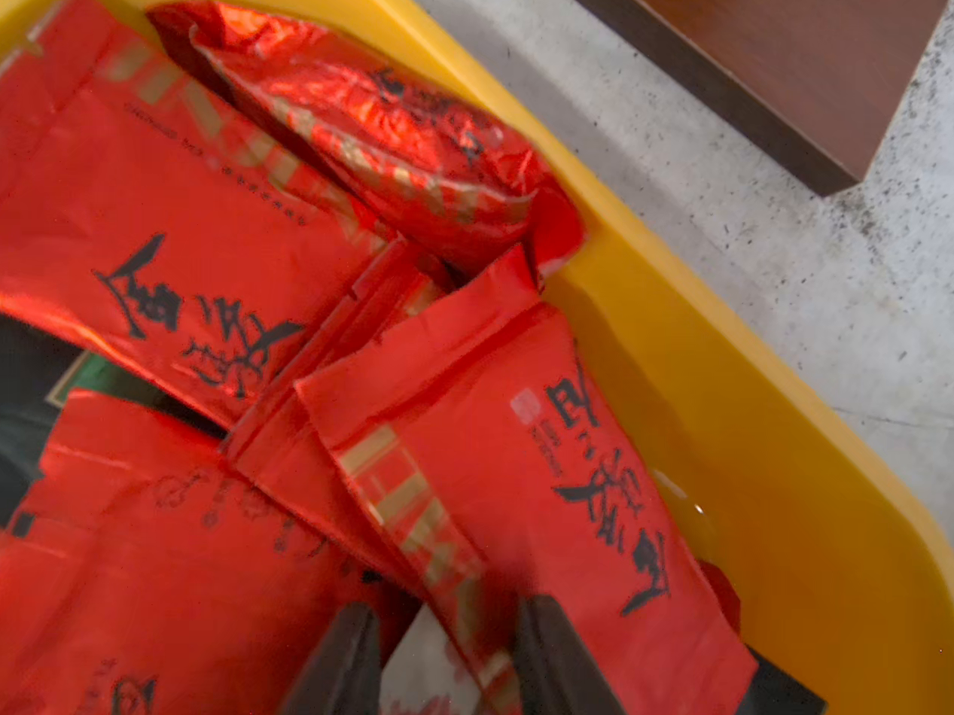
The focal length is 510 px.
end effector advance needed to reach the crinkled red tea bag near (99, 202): 2.6 cm.
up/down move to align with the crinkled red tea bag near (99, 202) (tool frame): 6.8 cm up.
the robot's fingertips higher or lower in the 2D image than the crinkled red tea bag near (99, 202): Lower.
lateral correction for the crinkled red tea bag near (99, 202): Left.
